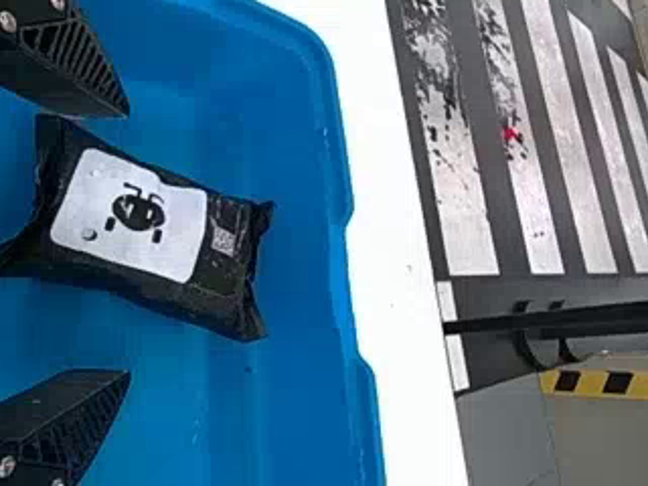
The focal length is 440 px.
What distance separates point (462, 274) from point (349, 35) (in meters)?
1.554

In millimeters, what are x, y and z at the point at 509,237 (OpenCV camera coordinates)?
(887, -25, 2191)

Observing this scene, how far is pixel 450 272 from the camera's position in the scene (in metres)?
1.796

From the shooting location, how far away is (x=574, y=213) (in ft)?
9.239

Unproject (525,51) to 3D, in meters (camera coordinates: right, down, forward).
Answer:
(1.282, -1.228, 2.900)

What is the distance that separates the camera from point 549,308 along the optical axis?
7.554 feet

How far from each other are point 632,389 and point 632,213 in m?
2.365

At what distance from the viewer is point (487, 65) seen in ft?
8.103

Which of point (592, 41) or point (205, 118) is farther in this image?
point (592, 41)

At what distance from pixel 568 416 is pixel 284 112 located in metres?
2.153

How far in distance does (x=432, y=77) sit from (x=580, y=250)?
1486mm

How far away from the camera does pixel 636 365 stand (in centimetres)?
194.0

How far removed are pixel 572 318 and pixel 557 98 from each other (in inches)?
92.59

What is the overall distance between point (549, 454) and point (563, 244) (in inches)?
46.97

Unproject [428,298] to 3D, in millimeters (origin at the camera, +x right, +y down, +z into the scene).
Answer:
(95, 52, 417)

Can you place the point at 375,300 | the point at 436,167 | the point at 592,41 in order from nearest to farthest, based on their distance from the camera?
the point at 375,300
the point at 436,167
the point at 592,41

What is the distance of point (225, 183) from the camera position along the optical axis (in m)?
0.292

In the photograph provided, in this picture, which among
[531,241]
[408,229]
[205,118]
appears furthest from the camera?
[531,241]

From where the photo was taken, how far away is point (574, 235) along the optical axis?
273.7 centimetres

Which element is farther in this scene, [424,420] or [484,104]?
[484,104]

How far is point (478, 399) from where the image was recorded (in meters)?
1.717

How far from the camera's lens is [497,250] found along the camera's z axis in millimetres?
2087
